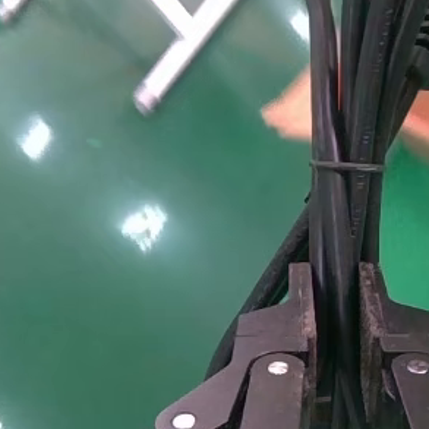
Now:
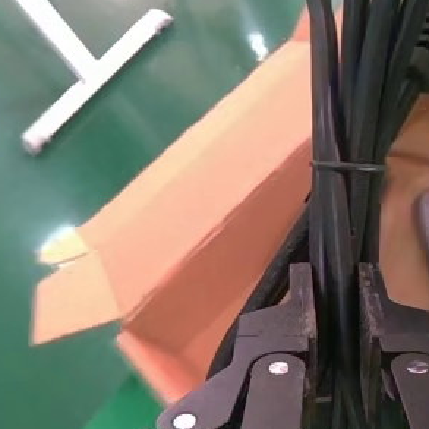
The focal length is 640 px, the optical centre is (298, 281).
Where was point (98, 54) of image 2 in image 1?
[193, 11]
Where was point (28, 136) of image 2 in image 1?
[139, 97]
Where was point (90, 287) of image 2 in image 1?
hidden
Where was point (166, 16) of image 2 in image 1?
out of view
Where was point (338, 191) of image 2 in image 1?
on the gripper
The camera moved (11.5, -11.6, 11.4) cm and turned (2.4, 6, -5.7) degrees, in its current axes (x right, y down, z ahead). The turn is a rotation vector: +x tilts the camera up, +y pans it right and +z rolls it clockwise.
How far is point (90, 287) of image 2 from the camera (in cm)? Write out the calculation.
In image 1: hidden, so can't triangulate
Estimated depth ≈ 39.0 cm
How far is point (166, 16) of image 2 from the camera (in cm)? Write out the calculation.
In image 1: out of view, so can't triangulate
Estimated depth ≈ 177.4 cm
